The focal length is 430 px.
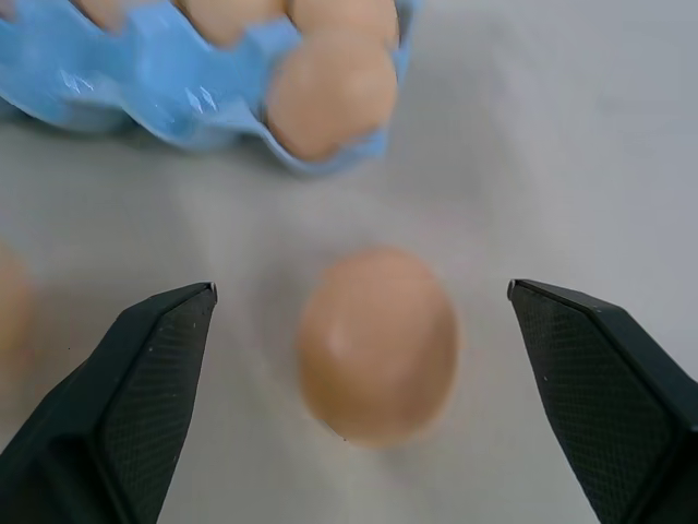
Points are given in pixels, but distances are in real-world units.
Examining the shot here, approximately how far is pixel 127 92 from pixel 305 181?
75 mm

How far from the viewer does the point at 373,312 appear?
0.354ft

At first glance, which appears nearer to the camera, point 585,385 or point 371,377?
point 585,385

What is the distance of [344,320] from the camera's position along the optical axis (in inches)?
4.24

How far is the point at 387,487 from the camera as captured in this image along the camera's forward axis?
0.367ft

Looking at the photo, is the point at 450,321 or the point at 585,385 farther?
the point at 450,321

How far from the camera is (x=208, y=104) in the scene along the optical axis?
6.56 inches

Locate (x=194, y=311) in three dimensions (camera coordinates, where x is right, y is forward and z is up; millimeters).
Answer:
(-31, 89, -11)

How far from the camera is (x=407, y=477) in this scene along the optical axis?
0.367ft

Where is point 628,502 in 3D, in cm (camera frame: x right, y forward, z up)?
(4.2, 6.3, -3.6)

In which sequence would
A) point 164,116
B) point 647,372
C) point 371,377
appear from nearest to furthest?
1. point 647,372
2. point 371,377
3. point 164,116

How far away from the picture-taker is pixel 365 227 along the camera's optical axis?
6.36 inches

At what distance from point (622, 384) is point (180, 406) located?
0.243ft

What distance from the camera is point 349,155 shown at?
0.516ft

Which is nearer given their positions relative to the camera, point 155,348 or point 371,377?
point 155,348

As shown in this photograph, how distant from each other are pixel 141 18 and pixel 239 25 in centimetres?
3.7

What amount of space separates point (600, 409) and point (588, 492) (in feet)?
0.05

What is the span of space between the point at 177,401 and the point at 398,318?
0.05 metres

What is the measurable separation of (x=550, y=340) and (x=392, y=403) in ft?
0.13

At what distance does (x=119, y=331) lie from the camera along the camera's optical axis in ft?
0.23

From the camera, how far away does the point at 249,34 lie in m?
0.17

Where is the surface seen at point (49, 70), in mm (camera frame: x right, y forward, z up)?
(-114, 165, 74)

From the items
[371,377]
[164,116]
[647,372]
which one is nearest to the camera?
[647,372]
